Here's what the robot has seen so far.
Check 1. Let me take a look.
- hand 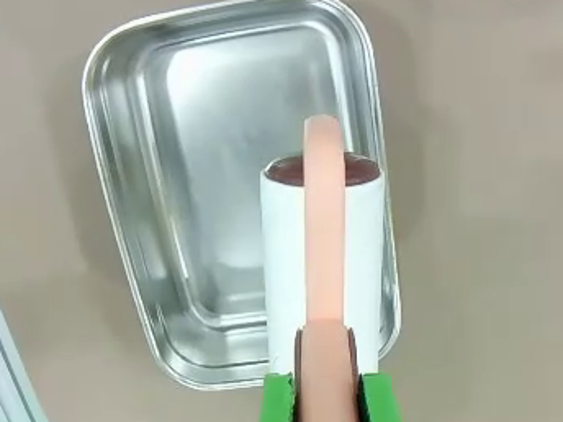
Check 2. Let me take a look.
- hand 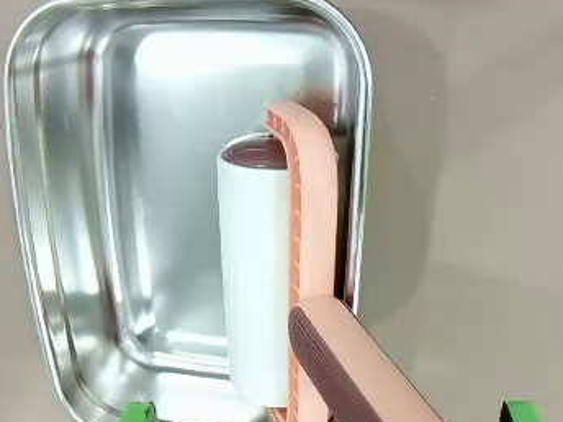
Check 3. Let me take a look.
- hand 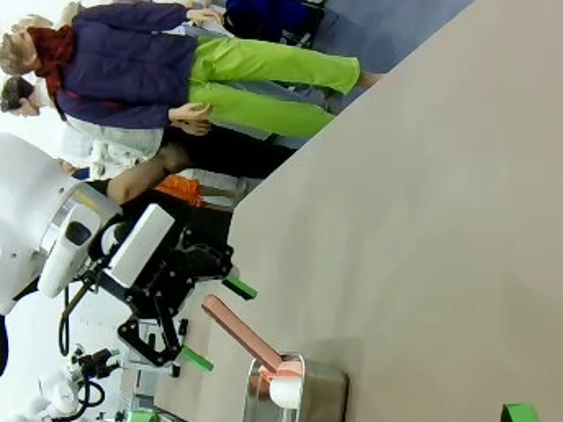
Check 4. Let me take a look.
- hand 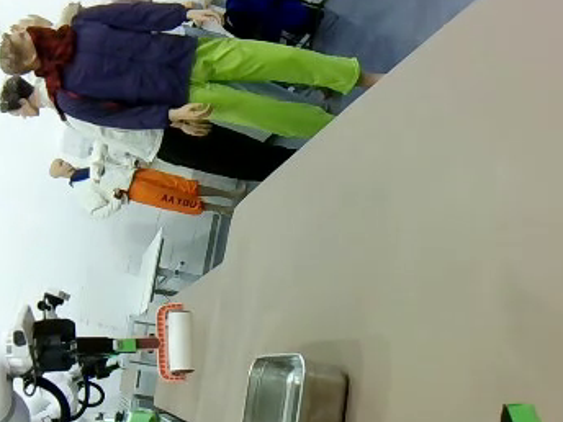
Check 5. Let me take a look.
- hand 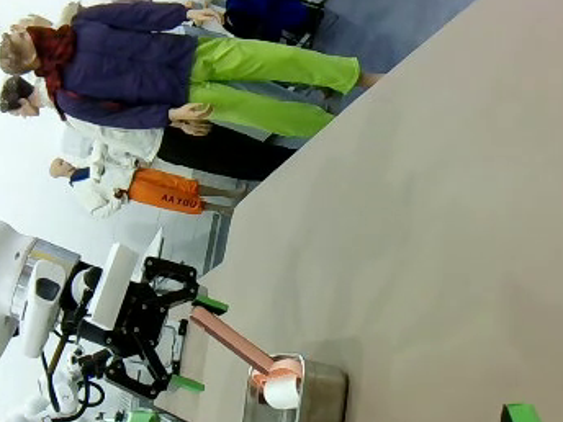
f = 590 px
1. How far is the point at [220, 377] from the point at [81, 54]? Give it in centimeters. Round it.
Looks like 161 cm.
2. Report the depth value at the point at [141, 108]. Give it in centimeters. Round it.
It's about 230 cm away.
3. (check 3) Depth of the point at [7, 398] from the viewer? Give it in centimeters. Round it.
Somewhere near 418 cm.
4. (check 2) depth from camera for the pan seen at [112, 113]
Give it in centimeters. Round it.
It's roughly 25 cm from the lens.
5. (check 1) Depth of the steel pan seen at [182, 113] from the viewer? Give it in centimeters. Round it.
Around 31 cm.
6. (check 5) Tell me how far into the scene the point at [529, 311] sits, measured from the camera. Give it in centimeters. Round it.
Close to 38 cm.
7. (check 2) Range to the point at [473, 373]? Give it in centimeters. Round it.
I'd say 26 cm.
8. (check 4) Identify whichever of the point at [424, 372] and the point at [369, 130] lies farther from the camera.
The point at [369, 130] lies farther out.
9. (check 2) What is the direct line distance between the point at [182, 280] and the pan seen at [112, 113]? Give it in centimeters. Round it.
Around 8 cm, point to point.
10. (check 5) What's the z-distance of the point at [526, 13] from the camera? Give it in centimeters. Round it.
The depth is 47 cm.
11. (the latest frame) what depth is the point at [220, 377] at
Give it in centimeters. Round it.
About 106 cm from the camera.
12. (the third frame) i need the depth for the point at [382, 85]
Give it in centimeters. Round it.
Estimated at 73 cm.
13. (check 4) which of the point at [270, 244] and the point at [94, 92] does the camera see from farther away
The farther one is the point at [94, 92].
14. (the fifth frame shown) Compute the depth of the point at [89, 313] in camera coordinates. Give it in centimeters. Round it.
Looks like 51 cm.
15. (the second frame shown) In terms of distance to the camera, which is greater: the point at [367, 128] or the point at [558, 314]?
It's the point at [558, 314].
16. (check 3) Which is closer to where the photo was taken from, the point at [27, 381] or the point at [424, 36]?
The point at [424, 36] is closer.
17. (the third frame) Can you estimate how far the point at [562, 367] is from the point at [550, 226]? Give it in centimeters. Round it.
Just about 10 cm.
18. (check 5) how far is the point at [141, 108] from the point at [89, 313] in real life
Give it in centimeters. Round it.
Close to 190 cm.
